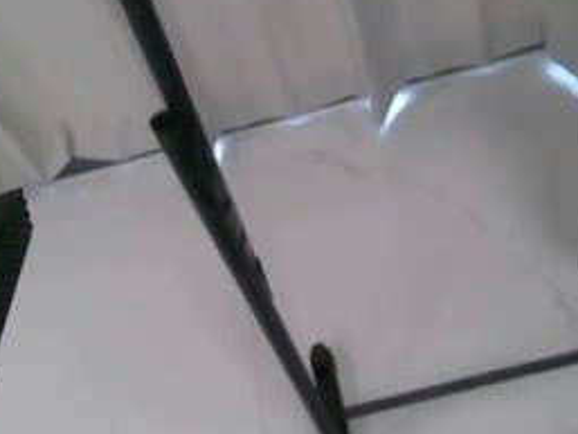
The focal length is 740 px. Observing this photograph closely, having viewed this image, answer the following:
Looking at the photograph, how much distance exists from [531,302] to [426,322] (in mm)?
172

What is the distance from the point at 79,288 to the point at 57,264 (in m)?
0.093

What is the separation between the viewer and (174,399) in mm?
1244

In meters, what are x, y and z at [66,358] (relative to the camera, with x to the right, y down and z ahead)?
(-0.414, 0.264, 1.342)

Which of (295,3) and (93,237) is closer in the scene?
(295,3)

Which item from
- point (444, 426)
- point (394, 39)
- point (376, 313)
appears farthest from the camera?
point (394, 39)

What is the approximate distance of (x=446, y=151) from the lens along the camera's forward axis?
1.444 metres

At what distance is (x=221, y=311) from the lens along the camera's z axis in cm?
133.5

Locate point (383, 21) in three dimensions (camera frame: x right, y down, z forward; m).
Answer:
(0.175, -0.365, 1.394)

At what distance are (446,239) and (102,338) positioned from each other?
0.655 m

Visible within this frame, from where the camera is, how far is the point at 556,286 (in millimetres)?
1222

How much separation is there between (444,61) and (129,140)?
2.214ft

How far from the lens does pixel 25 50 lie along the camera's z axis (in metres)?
1.358

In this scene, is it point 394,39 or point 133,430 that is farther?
point 394,39

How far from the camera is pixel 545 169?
1.367m

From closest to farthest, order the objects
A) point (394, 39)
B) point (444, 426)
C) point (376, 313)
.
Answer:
1. point (444, 426)
2. point (376, 313)
3. point (394, 39)

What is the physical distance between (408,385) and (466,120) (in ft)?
1.880

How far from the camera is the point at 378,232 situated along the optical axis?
1368mm

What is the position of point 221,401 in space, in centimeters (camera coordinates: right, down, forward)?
(-11.4, 31.1, 122.6)

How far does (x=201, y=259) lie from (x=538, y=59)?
789 mm

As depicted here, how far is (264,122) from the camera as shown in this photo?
62.30 inches

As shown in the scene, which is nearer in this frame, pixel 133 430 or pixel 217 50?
pixel 133 430

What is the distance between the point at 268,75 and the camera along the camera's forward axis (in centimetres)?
147.3
